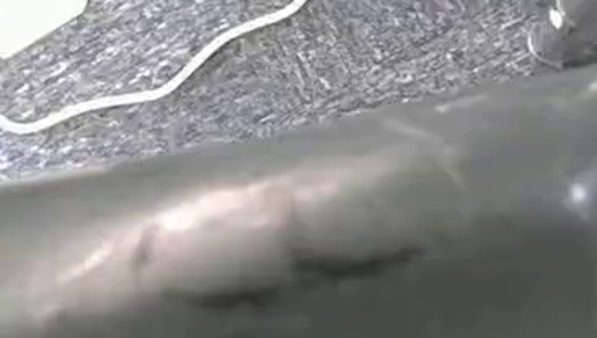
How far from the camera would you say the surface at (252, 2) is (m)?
About 0.361 meters.
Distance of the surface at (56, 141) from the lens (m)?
About 0.377 meters.
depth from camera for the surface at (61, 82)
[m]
About 0.376 meters.
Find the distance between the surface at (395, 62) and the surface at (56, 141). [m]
About 0.186 meters.
